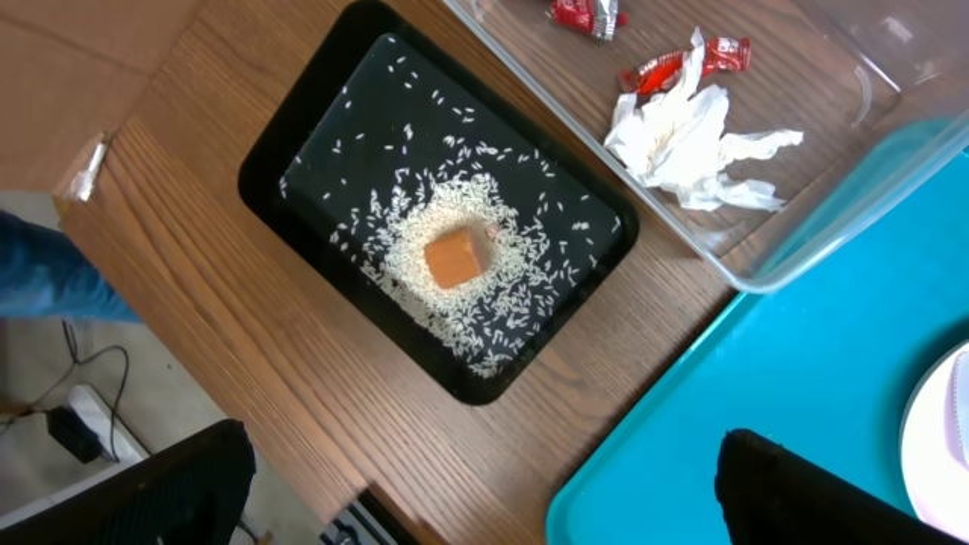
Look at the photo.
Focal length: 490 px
Prompt: Is the teal tray at <803, 370> further left than the gripper is? Write 1 for yes and 0 for no.
Response: 0

Prompt: If the gripper were to line up with the orange cube, would it shift left or right?
Response: Left

Prompt: Is the black tray at <294, 212> left or right of the gripper, and by how much? Give it in m. Roughly is fine.
Response: Left 0.16m

